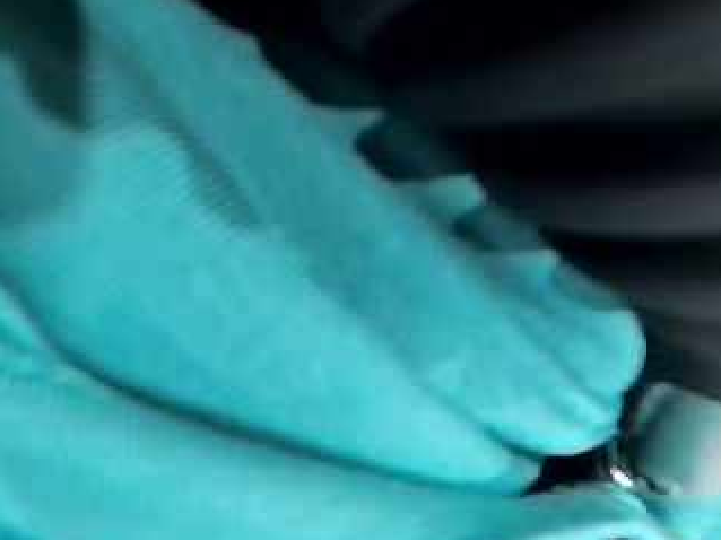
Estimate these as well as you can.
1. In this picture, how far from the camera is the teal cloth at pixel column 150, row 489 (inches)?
approximately 2.9 in
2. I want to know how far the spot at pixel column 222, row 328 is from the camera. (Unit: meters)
approximately 0.077 m
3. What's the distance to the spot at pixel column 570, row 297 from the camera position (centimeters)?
approximately 9.3 cm
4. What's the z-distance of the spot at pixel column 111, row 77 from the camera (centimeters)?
approximately 7.5 cm
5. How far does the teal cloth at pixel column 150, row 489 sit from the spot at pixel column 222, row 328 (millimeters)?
approximately 20 mm
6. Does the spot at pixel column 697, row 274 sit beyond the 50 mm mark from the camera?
yep
